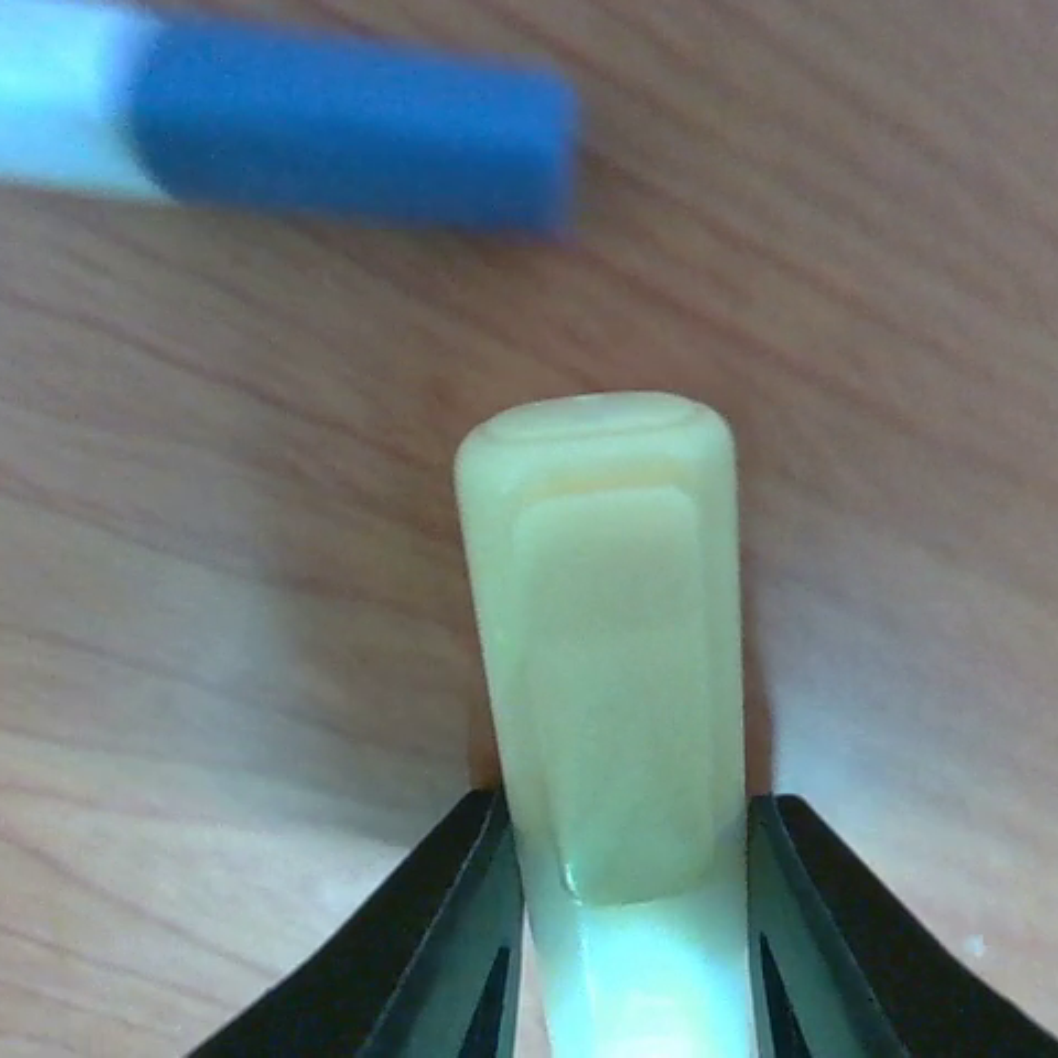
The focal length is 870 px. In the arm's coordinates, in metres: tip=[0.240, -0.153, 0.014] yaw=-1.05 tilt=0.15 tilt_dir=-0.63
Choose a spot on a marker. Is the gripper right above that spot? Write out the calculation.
Marker: pixel (62, 98)
Where the gripper would land: (637, 844)
Error right in the picture: about -0.040 m
Error up in the picture: about 0.073 m
Picture right, in the arm's axes = (cos(yaw), sin(yaw)) = (cos(-1.05), sin(-1.05)) = (0.498, -0.867)
Picture up, in the arm's axes = (-sin(yaw), cos(yaw)) = (0.867, 0.498)
Move = error right * picture right + error up * picture up = -0.040 * (0.498, -0.867) + 0.073 * (0.867, 0.498) = (0.043, 0.071) m
Goal = tip + move = (0.240, -0.153) + (0.043, 0.071) = (0.283, -0.082) m
Length of the move = sqrt(0.043^2 + 0.071^2) = 0.083 m
Lined up (within 0.02 m)? 0.083 >= 0.02, so no
